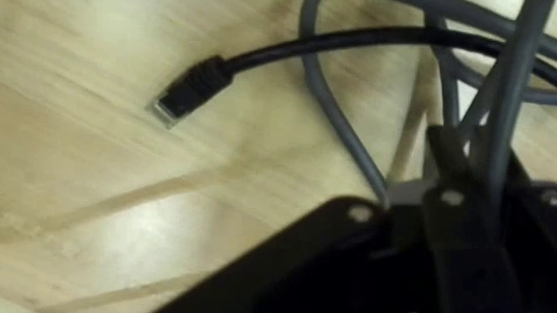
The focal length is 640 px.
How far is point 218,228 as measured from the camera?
0.254 m

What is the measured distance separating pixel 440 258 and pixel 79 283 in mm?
193

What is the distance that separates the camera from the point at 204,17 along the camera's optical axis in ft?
0.732

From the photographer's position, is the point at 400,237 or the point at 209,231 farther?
the point at 209,231

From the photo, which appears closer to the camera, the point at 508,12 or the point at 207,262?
the point at 508,12

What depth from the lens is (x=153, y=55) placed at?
0.228 metres

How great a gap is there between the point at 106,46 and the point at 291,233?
0.139m

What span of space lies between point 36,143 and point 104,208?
0.111 ft

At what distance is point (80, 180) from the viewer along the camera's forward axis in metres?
0.245

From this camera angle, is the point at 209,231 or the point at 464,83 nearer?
the point at 464,83

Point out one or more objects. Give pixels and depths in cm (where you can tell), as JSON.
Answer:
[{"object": "black plug", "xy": [193, 90], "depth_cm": 22.5}, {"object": "thinner black cable", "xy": [362, 37]}]

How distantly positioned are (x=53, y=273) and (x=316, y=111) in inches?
4.63

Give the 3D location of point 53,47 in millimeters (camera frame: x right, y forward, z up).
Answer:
(-76, 227, 38)

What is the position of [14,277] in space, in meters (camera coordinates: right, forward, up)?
(-0.098, 0.259, -0.045)

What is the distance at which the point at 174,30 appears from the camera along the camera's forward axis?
0.225m

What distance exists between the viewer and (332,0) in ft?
0.725

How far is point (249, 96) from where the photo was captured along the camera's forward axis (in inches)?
9.23

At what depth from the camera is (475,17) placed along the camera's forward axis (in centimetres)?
19.3
